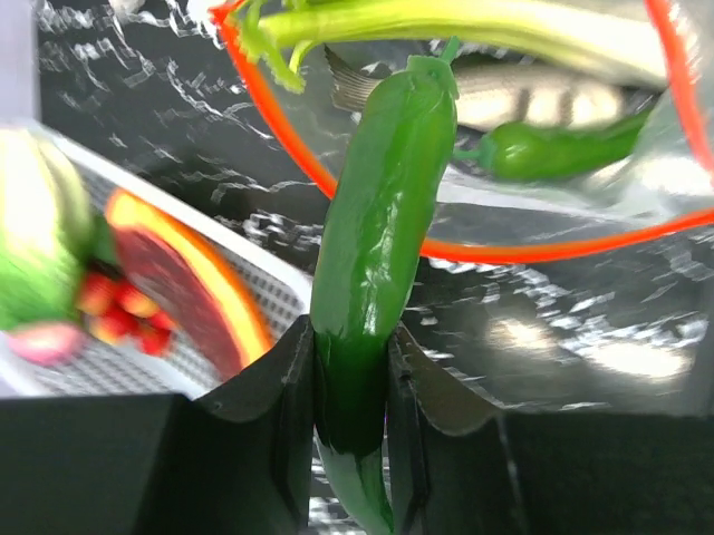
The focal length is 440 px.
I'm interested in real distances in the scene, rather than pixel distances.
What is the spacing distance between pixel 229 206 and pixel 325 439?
14.12 inches

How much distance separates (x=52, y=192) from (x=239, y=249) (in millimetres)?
175

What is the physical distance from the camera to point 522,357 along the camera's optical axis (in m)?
0.368

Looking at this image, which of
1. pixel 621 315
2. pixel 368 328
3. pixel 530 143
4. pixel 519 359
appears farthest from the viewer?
pixel 519 359

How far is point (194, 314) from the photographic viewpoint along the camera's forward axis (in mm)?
415

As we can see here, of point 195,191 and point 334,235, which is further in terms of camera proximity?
point 195,191

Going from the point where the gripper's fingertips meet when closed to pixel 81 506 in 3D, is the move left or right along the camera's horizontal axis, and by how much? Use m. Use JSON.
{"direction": "left", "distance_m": 0.017}

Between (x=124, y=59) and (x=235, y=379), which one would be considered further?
(x=124, y=59)

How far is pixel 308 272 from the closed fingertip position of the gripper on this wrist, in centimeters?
28.0

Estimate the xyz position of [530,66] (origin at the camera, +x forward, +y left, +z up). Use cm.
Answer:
(28.5, -11.4, 13.6)

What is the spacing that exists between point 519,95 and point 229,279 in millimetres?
281

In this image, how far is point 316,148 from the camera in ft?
1.316

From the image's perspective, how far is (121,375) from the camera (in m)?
0.479

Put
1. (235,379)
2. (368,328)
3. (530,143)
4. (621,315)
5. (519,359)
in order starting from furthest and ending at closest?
(519,359) → (621,315) → (530,143) → (368,328) → (235,379)

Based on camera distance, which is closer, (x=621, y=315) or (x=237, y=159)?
(x=621, y=315)

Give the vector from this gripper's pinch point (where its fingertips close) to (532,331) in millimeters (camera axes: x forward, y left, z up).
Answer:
(212, -147, -31)

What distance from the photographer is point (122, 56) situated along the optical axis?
0.460m

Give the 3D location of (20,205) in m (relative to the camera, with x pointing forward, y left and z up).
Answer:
(0.346, 0.272, 0.053)

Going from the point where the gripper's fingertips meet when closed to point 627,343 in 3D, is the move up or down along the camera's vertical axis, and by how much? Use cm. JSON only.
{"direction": "down", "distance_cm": 3.8}

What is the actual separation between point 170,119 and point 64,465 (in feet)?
1.600

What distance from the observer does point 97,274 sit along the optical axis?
1.374 feet

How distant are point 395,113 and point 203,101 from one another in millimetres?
366

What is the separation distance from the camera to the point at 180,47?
43.4 centimetres

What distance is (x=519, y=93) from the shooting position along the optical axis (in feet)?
0.894

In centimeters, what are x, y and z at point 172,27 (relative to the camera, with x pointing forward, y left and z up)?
(43.3, 18.7, 24.6)

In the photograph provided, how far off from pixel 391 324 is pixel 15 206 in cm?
36.6

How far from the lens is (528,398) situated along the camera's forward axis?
37.2 cm
